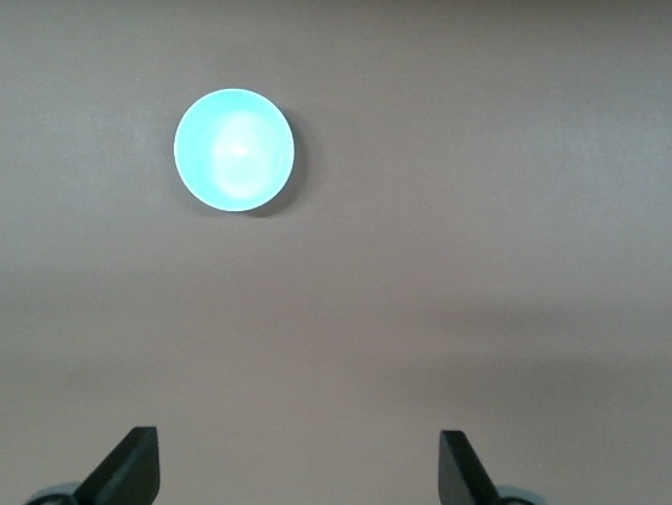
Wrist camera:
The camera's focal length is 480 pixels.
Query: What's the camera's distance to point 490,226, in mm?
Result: 525 mm
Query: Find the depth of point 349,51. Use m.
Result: 0.509 m
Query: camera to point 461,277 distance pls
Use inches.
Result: 20.8 in
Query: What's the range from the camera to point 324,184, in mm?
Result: 521 mm
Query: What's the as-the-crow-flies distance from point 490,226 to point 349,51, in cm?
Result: 24.1 cm
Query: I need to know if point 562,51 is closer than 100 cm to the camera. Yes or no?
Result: yes
